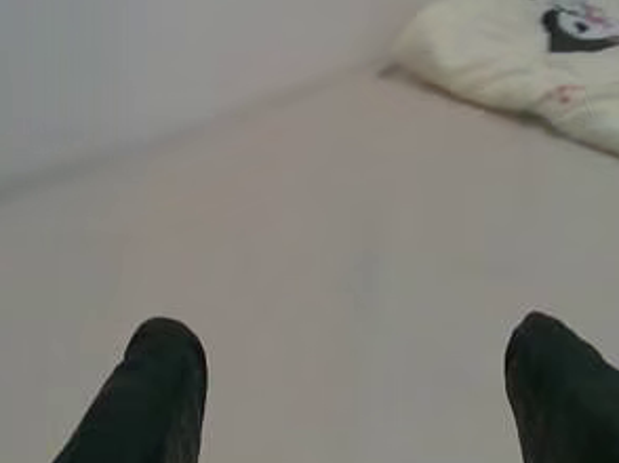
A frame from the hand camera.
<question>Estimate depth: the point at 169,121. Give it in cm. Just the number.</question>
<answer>95.1</answer>
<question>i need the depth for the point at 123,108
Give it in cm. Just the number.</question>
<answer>90.6</answer>
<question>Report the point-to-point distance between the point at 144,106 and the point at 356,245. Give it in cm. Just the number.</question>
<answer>29.7</answer>
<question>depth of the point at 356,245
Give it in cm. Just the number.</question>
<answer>78.8</answer>
